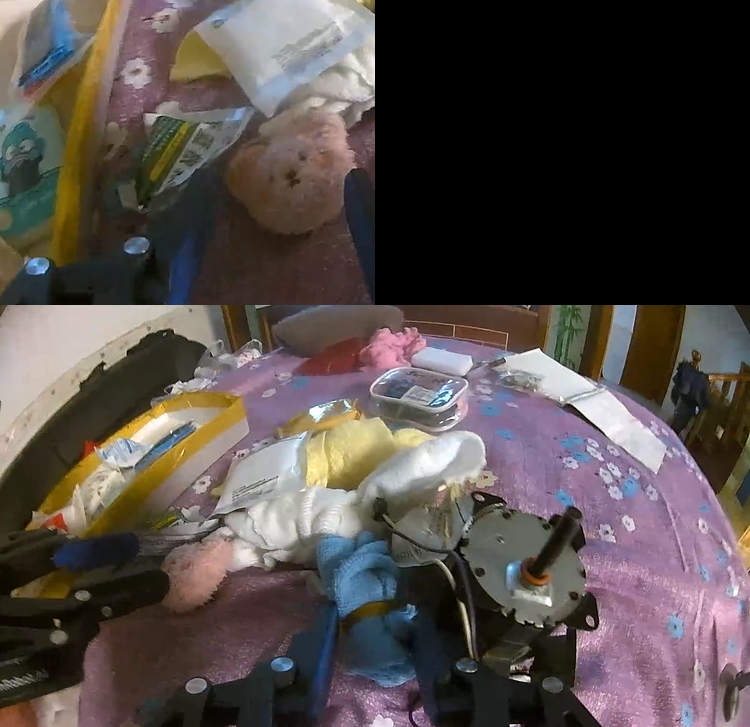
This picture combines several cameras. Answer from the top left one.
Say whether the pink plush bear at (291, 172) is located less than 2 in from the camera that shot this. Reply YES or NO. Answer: NO
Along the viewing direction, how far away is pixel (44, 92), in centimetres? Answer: 16 cm
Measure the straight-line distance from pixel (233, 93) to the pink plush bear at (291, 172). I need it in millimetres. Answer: 68 mm
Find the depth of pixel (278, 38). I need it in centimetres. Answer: 16 cm
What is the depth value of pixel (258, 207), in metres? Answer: 0.15 m
